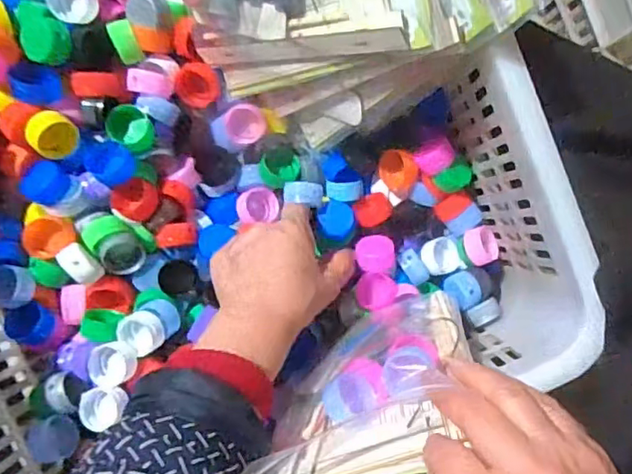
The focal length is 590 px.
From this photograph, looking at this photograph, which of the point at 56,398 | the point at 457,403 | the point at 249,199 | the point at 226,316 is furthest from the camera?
the point at 249,199

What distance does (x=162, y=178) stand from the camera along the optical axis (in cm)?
50.6

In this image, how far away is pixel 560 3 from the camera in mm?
517

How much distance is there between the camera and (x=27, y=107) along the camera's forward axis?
461 millimetres

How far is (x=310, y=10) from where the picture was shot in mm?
413

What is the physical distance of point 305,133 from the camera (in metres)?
0.51

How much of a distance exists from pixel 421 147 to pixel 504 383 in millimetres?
251

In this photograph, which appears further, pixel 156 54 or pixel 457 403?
pixel 156 54

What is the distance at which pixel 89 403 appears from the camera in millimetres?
464

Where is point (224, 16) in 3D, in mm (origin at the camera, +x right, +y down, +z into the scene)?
(-64, -161, 455)

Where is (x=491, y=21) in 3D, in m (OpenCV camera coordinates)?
(0.102, -0.125, 0.339)

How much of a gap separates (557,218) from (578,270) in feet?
0.12

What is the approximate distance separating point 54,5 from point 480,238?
37.6cm

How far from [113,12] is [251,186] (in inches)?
6.59

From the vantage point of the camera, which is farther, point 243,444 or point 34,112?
point 34,112

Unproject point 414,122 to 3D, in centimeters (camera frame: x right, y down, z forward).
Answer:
(8.2, -9.4, 48.7)

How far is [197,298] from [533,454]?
338 mm

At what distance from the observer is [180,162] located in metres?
0.51

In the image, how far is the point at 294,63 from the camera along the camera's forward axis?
445 mm

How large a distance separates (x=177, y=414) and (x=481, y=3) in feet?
0.94

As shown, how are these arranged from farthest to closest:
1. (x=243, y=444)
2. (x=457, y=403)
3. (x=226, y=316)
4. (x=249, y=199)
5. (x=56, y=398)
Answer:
(x=249, y=199) → (x=56, y=398) → (x=226, y=316) → (x=243, y=444) → (x=457, y=403)

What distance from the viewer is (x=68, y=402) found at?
1.508 feet

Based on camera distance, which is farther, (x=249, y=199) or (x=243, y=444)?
(x=249, y=199)
